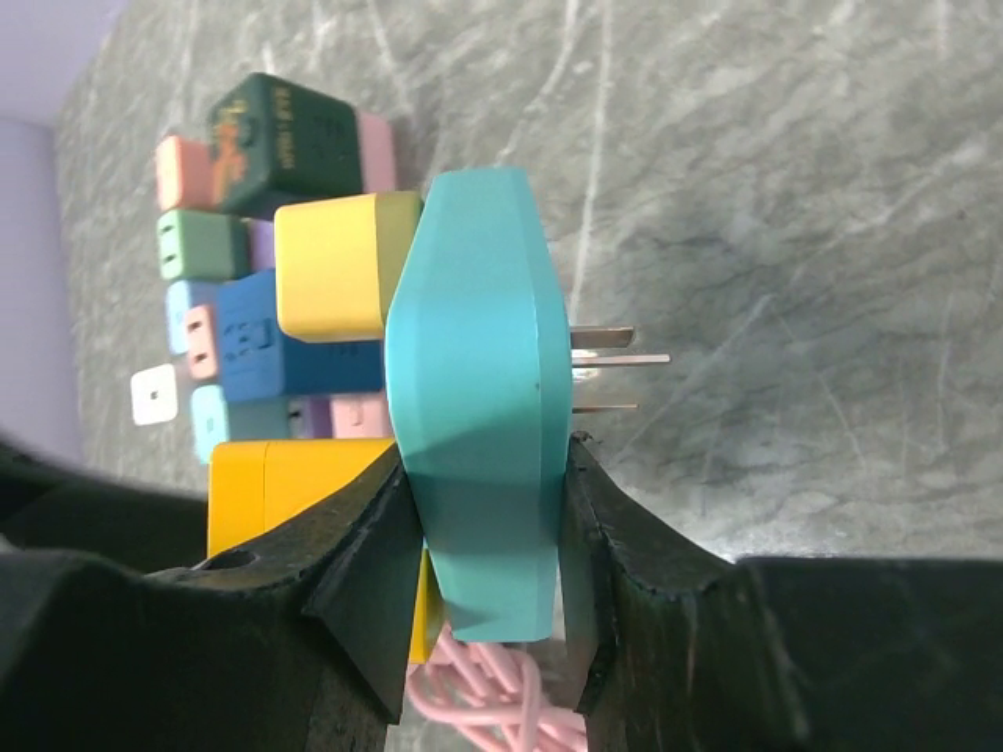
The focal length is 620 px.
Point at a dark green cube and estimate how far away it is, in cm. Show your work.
Position in the image: (284, 140)
Opposite edges: (212, 150), (357, 139)
Apparent size = √((357 - 212)² + (150 - 139)²) = 145 px
True size ≈ 7.2 cm
Distance = focal length · true size / apparent size = 620 · 7.2 / 145 = 30.8 cm
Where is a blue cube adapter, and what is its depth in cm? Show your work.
Position in the image: (478, 337)
Opposite edges: (389, 404), (571, 404)
Apparent size = 571 - 389 = 182 px
True size ≈ 3.2 cm
Distance = focal length · true size / apparent size = 620 · 3.2 / 182 = 10.9 cm
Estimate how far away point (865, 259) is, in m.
0.207
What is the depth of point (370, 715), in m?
0.093
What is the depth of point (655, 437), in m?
0.256
